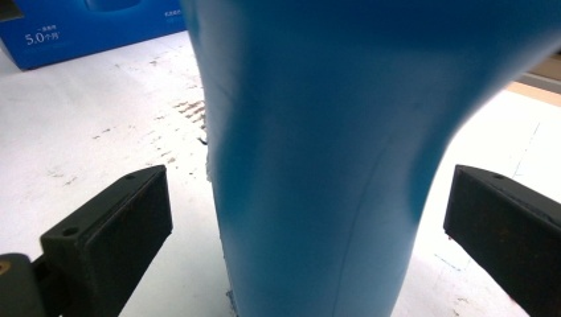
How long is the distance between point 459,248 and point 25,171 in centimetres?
29.3

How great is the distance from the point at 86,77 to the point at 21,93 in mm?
60

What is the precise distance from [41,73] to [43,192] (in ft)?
0.702

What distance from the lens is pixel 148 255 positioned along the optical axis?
0.255 ft

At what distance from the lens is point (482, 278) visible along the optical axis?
0.496 ft

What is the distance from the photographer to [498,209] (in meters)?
0.074

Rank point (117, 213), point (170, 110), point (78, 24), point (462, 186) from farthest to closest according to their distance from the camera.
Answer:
1. point (78, 24)
2. point (170, 110)
3. point (462, 186)
4. point (117, 213)

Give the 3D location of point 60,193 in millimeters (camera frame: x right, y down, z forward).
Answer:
(-147, 24, 191)

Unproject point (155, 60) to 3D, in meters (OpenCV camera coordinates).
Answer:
(-0.156, -0.123, 0.358)

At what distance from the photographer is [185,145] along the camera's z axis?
230mm

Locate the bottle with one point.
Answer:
(316,164)

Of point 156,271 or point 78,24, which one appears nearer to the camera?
point 156,271

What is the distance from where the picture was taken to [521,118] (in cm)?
27.0

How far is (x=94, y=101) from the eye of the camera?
11.11 inches

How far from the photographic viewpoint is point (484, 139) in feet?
0.800

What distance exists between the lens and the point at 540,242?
63 millimetres

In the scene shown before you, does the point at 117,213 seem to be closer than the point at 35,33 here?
Yes

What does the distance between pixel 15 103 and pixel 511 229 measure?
38.1 centimetres
